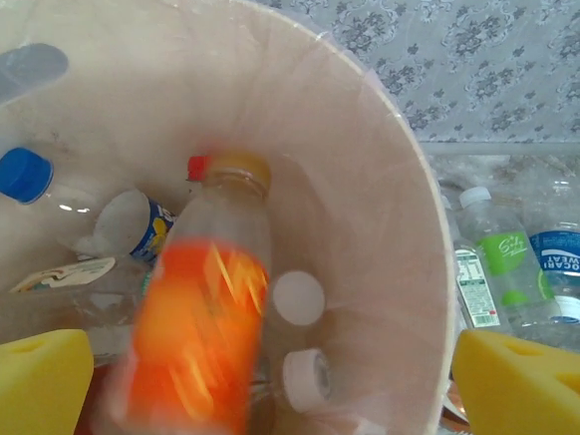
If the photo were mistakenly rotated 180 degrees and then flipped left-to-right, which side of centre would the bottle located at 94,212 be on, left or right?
left
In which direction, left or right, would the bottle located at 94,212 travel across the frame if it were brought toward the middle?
right
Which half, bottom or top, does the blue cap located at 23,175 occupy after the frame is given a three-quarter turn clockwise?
bottom
